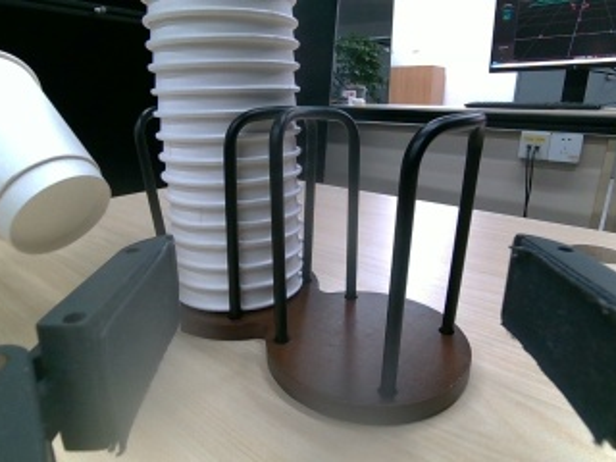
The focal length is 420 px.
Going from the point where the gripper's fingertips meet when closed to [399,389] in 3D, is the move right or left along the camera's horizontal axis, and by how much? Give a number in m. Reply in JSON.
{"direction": "right", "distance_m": 0.033}

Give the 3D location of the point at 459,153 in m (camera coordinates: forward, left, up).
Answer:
(1.493, -0.539, 0.279)

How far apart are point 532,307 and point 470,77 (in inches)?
169.78

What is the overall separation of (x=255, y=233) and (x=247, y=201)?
0.066 ft

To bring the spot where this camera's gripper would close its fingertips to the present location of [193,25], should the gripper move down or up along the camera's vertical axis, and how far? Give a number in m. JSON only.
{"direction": "up", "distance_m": 0.108}

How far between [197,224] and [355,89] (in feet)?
6.401

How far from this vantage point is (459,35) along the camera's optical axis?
153.86 inches

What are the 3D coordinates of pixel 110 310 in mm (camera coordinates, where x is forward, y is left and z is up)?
(68, 32, -13)

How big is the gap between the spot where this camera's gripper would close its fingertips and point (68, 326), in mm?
68

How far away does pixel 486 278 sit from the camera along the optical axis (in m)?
0.327

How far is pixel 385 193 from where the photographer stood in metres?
1.703

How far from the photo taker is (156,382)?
0.208 metres

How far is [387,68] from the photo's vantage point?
4.442 metres

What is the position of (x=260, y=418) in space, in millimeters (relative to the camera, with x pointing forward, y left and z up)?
(185, 21, -83)

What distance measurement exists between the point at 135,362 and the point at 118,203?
20.76 inches

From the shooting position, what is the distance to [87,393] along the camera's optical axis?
0.065 meters

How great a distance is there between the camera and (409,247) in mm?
158

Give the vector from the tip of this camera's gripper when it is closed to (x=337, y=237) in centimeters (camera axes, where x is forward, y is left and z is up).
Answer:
(30.4, -2.1, 0.0)

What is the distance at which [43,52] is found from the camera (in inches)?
43.69

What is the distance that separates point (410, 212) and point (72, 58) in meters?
1.319

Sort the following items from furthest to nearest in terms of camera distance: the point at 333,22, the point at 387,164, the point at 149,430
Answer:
the point at 387,164 > the point at 333,22 > the point at 149,430

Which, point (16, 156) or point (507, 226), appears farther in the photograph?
point (507, 226)

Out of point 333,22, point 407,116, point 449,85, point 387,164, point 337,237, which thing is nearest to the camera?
point 337,237

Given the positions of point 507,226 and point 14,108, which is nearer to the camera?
point 14,108

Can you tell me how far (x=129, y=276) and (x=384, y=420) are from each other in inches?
5.56

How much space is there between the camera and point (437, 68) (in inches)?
153.29

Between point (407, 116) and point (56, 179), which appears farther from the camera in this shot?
point (407, 116)
